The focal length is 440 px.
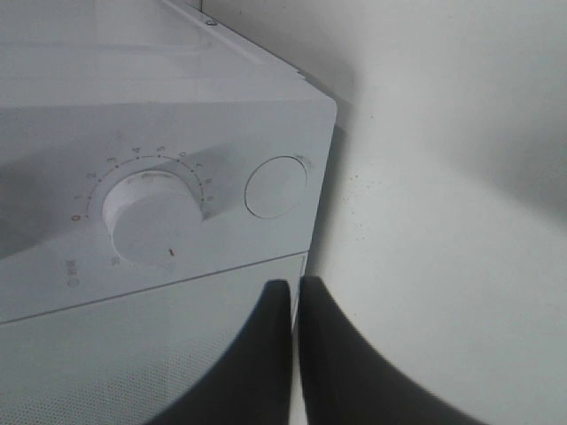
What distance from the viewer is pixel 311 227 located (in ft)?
0.78

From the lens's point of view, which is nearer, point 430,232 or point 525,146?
point 525,146

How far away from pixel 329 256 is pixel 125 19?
0.19 m

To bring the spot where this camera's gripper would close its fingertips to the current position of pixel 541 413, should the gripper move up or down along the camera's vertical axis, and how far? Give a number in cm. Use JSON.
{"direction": "down", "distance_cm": 3.2}

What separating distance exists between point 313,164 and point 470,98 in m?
0.08

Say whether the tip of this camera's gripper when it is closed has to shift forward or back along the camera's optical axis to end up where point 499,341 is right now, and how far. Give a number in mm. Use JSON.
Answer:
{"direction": "forward", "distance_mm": 43}

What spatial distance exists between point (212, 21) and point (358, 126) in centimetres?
17.2

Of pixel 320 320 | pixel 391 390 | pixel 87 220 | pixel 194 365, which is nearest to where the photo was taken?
pixel 391 390

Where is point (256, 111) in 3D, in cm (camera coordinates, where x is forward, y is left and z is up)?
(19.1, 1.2, 3.7)

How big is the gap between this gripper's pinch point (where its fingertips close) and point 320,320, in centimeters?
2.7

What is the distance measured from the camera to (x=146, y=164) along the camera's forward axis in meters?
0.18

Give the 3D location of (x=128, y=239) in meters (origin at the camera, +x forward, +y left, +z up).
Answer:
(0.172, 0.061, -0.017)

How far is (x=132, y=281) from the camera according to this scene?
20.2 centimetres

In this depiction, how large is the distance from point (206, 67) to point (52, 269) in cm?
11.7

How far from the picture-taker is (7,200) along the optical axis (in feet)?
0.52

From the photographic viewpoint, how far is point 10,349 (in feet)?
0.63

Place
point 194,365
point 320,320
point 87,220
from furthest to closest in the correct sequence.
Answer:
1. point 194,365
2. point 87,220
3. point 320,320

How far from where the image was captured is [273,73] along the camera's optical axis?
236 millimetres

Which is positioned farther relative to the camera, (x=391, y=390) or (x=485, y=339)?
(x=485, y=339)

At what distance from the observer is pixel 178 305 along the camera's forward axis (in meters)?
0.22

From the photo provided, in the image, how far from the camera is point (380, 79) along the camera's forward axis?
0.682ft

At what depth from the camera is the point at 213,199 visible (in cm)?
20.0

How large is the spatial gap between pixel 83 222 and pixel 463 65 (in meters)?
0.16

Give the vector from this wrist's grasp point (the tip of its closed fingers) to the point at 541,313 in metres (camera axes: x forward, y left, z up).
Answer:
(0.029, -0.078, 0.001)

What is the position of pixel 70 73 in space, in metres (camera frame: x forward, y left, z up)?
(0.174, 0.083, 0.048)

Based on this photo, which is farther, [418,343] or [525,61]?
[418,343]
